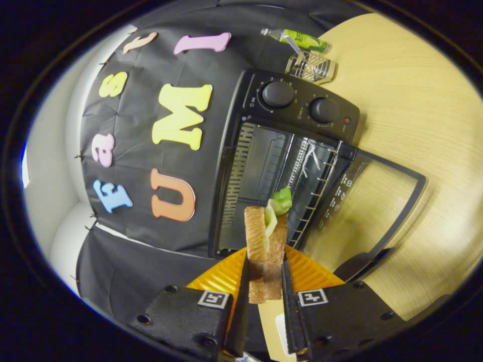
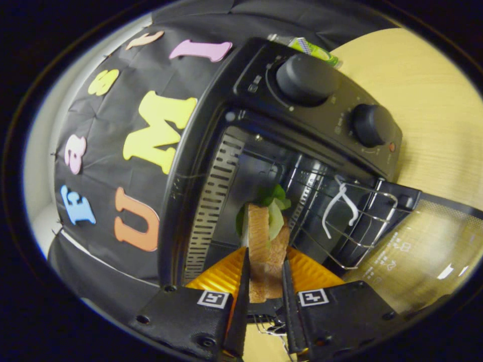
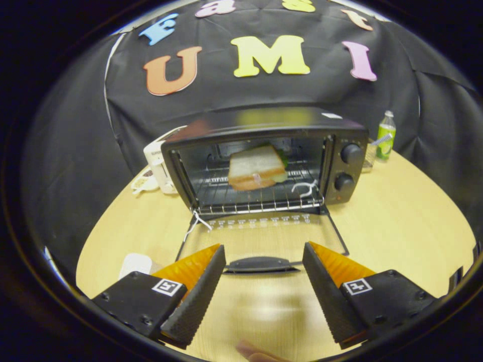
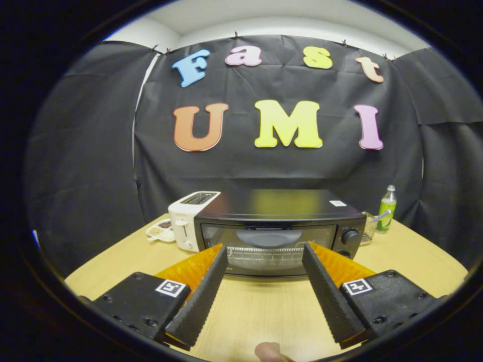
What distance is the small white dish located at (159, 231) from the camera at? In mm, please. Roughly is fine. 518
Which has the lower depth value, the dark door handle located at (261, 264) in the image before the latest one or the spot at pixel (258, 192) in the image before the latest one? dark door handle located at (261, 264) in the image before the latest one
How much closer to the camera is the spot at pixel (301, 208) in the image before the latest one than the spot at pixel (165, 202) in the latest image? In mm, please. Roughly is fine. 623
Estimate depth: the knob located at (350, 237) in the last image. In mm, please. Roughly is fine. 226
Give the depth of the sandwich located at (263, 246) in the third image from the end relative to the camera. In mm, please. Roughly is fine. 111
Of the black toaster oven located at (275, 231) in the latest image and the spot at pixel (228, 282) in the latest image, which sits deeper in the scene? spot at pixel (228, 282) in the latest image
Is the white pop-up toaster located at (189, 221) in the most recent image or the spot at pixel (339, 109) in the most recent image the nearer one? white pop-up toaster located at (189, 221) in the most recent image
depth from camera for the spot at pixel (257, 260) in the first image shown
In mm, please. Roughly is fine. 111
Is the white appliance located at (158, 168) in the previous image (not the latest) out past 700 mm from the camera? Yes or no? no
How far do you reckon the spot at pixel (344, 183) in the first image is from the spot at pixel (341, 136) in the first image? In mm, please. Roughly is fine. 88
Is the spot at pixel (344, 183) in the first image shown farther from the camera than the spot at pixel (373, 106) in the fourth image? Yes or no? no
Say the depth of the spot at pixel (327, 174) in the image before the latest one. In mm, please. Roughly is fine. 251
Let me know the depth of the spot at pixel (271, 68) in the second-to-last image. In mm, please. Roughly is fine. 589
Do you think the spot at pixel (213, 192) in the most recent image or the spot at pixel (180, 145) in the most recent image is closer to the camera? spot at pixel (213, 192) in the most recent image
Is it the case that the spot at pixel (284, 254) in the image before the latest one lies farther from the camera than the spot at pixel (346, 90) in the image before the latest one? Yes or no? no
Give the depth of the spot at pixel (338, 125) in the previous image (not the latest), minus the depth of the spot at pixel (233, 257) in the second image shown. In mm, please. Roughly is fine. 83
